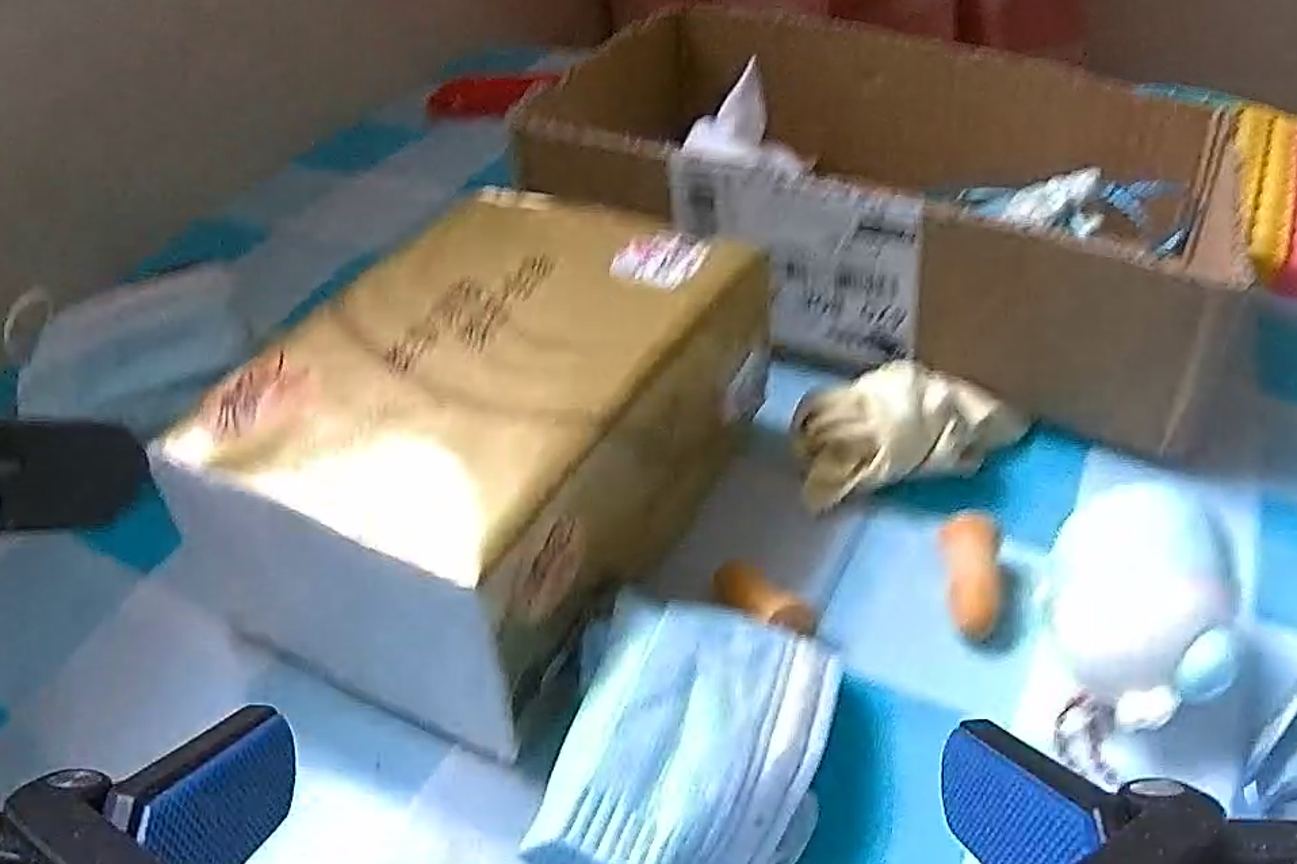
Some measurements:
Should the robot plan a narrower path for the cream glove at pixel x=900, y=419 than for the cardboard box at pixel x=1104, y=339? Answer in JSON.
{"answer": "yes"}
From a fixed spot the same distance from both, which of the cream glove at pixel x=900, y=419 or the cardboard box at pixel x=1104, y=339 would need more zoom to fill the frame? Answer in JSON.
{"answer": "the cream glove"}
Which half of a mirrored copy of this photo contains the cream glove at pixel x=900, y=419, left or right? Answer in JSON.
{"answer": "left"}
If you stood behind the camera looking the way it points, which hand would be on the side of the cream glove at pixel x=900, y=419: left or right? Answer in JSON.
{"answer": "right"}
